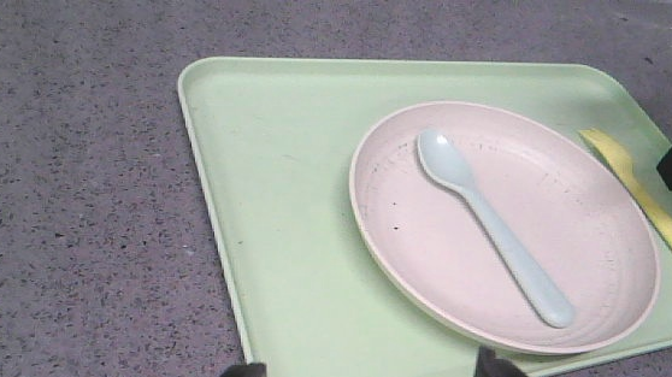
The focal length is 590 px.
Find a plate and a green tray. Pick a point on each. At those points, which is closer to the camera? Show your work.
Plate: at (565, 205), depth ≈ 41.2 cm
Green tray: at (351, 352), depth ≈ 30.4 cm
Depths: 30.4 < 41.2
Answer: green tray
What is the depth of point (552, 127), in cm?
47.9
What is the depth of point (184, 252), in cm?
31.7
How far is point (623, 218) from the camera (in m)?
0.39
